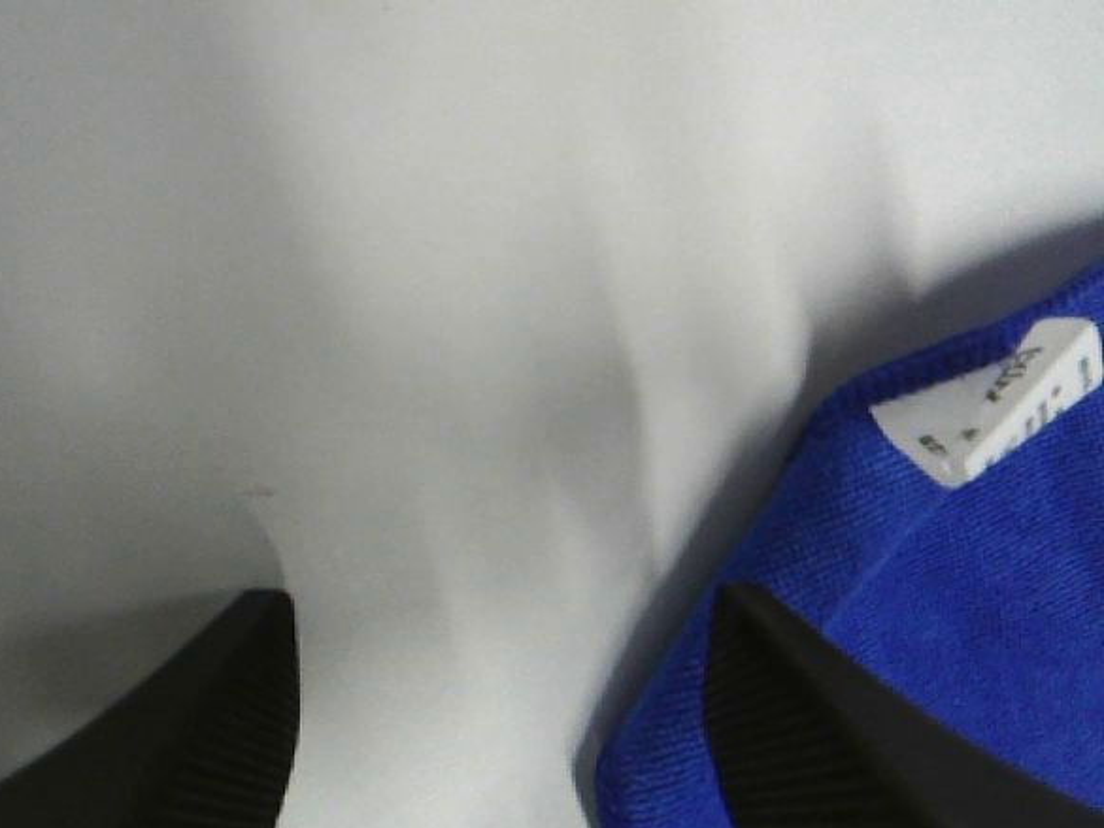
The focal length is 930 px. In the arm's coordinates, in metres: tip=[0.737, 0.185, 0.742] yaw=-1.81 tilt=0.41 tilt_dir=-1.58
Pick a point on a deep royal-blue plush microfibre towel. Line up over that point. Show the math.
Deep royal-blue plush microfibre towel: pixel (963, 593)
Spot straight below the gripper: (454, 605)
Error right in the image ~ 0.102 m
Error up in the image ~ -0.015 m
Image right, in the arm's axes = (cos(yaw), sin(yaw)) = (cos(-1.81), sin(-1.81)) = (-0.237, -0.972)
Image up, in the arm's axes = (-sin(yaw), cos(yaw)) = (0.972, -0.237)
Move = error right * image right + error up * image up = 0.102 * (-0.237, -0.972) + (-0.015) * (0.972, -0.237) = (-0.039, -0.096) m
Target = tip + move = (0.737, 0.185) + (-0.039, -0.096) = (0.698, 0.089) m
Length of the move = sqrt((-0.039)**2 + (-0.096)**2) = 0.104 m
Lined up before moving (within 0.02 m)? 0.104 >= 0.02, so no
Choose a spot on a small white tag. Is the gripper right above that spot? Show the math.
Small white tag: pixel (959, 425)
Spot straight below the gripper: (454, 605)
Error right in the image ~ 0.065 m
Error up in the image ~ 0.028 m
Image right, in the arm's axes = (cos(yaw), sin(yaw)) = (cos(-1.81), sin(-1.81)) = (-0.237, -0.972)
Image up, in the arm's axes = (-sin(yaw), cos(yaw)) = (0.972, -0.237)
Move = error right * image right + error up * image up = 0.065 * (-0.237, -0.972) + 0.028 * (0.972, -0.237) = (0.012, -0.070) m
Target = tip + move = (0.737, 0.185) + (0.012, -0.070) = (0.749, 0.115) m
Length of the move = sqrt(0.012**2 + (-0.070)**2) = 0.071 m
Lined up (within 0.02 m)? 0.071 >= 0.02, so no
